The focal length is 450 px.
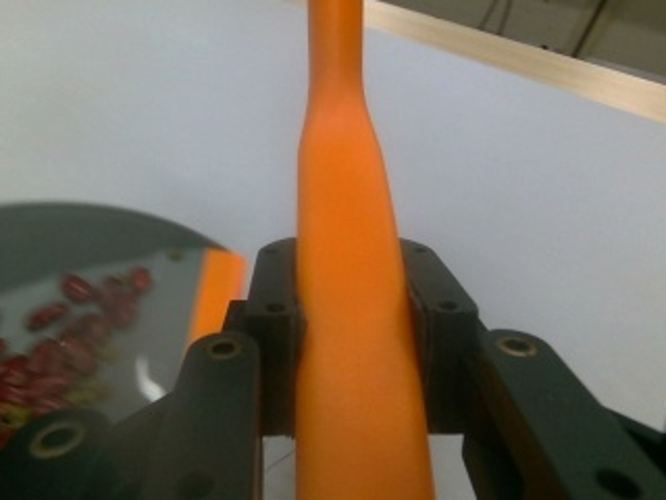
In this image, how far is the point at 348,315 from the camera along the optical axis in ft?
0.289

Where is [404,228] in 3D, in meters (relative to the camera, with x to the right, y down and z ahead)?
(0.033, -0.010, 0.214)

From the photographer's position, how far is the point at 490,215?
225 mm

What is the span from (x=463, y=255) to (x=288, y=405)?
0.145 m

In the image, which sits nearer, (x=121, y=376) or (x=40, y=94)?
(x=121, y=376)

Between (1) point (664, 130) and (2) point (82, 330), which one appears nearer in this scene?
(2) point (82, 330)

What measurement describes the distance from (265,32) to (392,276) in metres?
0.289

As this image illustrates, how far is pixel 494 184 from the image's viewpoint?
24.0 cm

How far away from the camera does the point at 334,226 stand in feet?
0.350

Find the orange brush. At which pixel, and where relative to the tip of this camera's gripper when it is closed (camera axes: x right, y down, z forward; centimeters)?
(350, 313), offset (0.3, 0.4, -2.4)

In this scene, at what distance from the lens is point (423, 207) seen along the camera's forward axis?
22.4cm

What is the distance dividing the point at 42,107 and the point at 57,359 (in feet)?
0.546

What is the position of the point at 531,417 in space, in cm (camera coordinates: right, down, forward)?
(2.5, 2.1, 5.8)

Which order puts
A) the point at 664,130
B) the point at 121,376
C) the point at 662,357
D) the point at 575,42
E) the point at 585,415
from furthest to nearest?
the point at 575,42 → the point at 664,130 → the point at 662,357 → the point at 121,376 → the point at 585,415

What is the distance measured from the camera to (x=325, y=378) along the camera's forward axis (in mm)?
80

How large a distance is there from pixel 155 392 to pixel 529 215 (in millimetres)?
187

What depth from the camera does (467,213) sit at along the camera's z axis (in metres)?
0.224

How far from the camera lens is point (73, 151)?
0.744 ft
